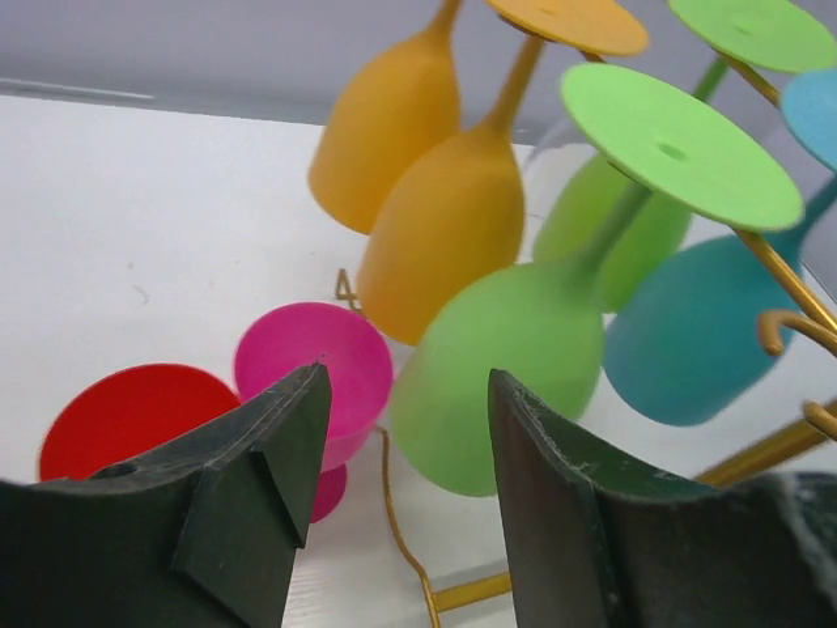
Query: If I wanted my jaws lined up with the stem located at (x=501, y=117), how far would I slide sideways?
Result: right by 3.5 cm
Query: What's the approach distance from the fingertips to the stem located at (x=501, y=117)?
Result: approx. 11.7 cm
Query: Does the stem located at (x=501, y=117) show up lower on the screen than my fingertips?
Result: no
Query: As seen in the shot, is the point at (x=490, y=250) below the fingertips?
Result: no
